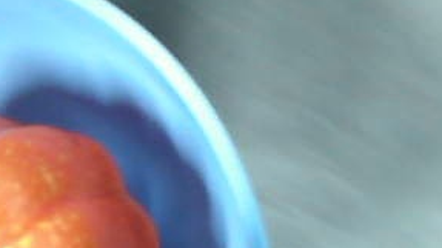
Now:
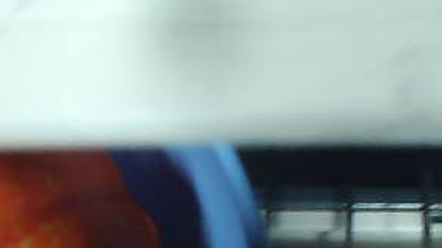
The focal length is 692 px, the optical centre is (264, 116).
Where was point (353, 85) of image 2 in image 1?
out of view
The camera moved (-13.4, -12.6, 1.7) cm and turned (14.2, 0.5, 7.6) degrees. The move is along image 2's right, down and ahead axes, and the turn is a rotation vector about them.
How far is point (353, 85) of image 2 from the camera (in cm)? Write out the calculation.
Match in image 1: out of view, so can't triangulate
Estimated depth ≈ 6.4 cm
